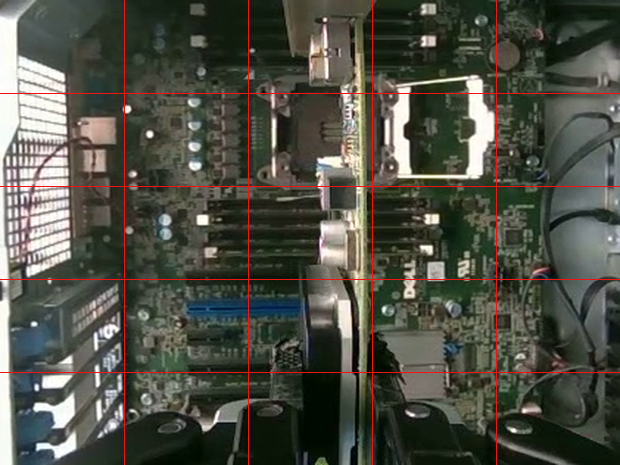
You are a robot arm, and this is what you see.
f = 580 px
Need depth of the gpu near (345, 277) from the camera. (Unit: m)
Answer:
Roughly 0.154 m.
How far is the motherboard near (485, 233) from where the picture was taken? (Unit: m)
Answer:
Roughly 0.396 m.
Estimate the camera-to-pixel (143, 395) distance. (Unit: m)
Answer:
Roughly 0.400 m.
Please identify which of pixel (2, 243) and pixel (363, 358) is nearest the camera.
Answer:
Pixel (363, 358).
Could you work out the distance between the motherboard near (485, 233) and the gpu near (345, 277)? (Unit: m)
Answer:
Roughly 0.265 m.
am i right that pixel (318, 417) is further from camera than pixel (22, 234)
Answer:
No.
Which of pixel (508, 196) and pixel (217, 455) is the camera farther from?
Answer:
Pixel (508, 196).
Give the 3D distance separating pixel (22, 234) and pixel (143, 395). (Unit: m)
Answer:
Roughly 0.177 m.
